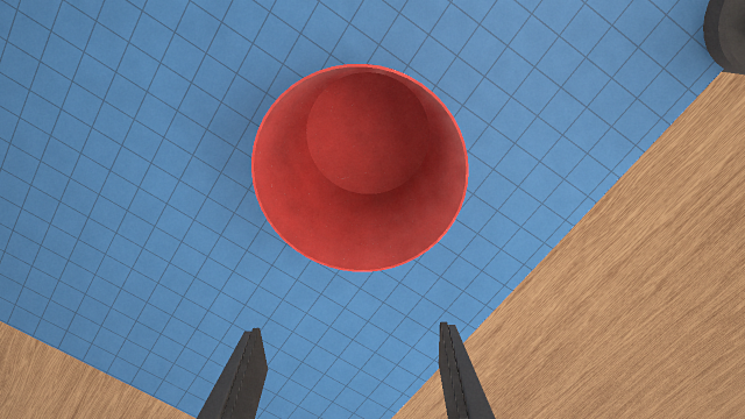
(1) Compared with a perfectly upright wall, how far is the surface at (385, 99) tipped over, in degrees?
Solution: 90
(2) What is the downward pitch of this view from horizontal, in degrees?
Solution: 68
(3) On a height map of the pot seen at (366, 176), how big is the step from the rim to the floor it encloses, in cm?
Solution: 11.0
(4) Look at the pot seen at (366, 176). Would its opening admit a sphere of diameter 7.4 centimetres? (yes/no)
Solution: Yes
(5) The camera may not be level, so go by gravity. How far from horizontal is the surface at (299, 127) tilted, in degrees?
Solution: 82
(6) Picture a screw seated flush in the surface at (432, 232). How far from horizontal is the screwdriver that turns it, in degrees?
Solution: 5
